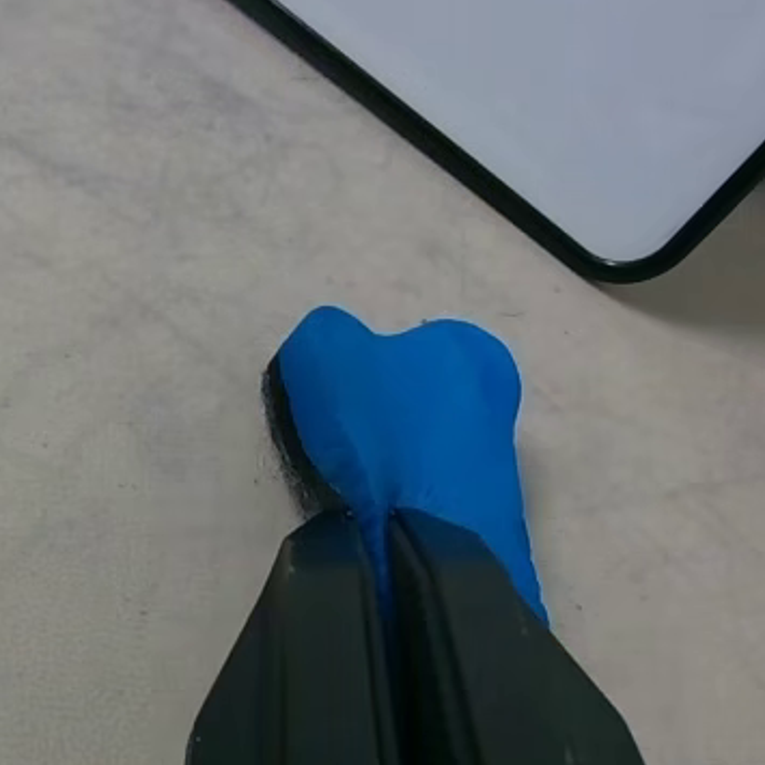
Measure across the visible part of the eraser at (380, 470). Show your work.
True size ~ 3.4 cm
Opposite edges: (291, 481), (515, 454)
Apparent size = sqrt((515 - 291)**2 + (481 - 454)**2) = 226 px
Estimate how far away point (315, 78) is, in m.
0.19
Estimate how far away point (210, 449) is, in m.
0.13
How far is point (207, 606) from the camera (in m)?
0.12
